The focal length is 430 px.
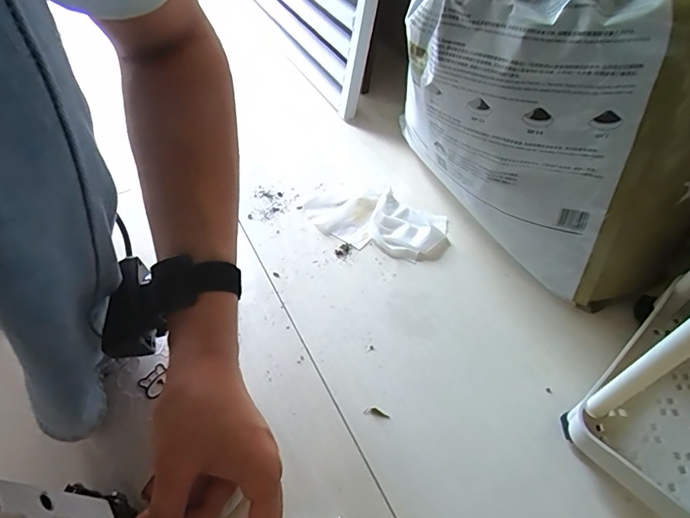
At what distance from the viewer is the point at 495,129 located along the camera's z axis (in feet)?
1.283

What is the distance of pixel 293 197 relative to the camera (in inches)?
23.32

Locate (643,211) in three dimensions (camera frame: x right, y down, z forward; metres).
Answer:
(0.262, -0.041, 0.380)

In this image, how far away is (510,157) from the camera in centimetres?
40.2

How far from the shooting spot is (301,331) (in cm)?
47.0

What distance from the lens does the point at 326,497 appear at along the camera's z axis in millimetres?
373

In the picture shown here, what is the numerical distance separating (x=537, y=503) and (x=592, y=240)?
23.9 cm

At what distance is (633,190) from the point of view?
367mm

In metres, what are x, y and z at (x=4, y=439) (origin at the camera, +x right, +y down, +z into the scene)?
(-0.321, 0.171, 0.408)

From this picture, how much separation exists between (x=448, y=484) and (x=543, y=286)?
0.234 meters

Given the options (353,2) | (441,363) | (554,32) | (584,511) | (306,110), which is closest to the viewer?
(554,32)

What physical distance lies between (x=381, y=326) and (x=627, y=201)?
10.17 inches

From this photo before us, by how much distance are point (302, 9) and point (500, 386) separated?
0.634 meters

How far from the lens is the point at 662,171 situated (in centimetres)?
35.1

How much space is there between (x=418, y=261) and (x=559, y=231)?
159mm

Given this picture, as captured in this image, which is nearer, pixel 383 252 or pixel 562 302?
pixel 562 302

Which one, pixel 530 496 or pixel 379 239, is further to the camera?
pixel 379 239

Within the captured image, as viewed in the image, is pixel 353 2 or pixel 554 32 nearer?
pixel 554 32

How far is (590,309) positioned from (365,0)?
0.462 metres

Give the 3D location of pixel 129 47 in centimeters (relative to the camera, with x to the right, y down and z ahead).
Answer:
(-14.8, -14.5, 29.7)

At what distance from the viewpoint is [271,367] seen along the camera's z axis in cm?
44.5

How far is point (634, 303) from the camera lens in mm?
469

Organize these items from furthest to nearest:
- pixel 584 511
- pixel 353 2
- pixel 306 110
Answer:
pixel 306 110
pixel 353 2
pixel 584 511
